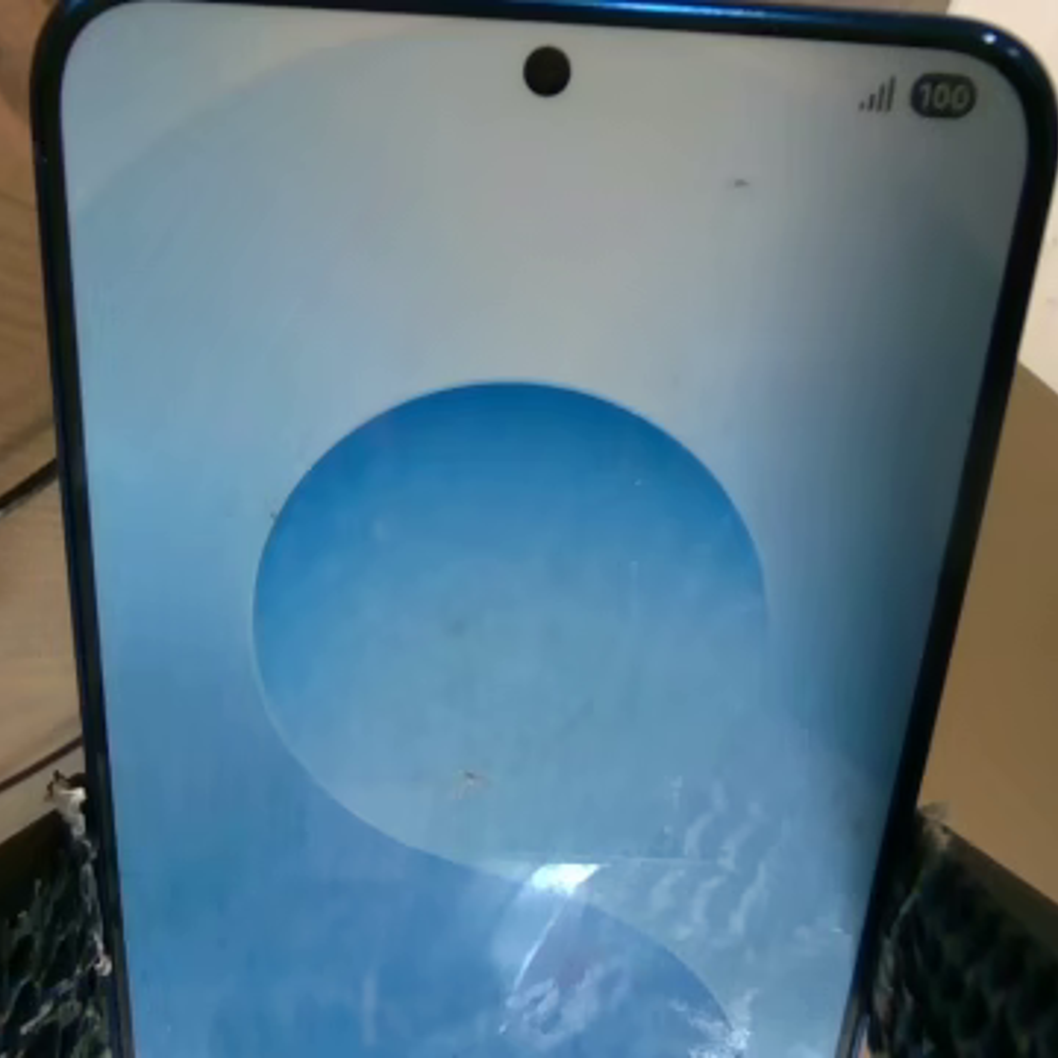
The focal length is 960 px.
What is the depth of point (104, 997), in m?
0.09
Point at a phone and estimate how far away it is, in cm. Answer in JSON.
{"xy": [542, 277], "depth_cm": 6.8}
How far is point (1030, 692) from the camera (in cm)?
81.6
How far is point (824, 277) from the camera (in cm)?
6.8
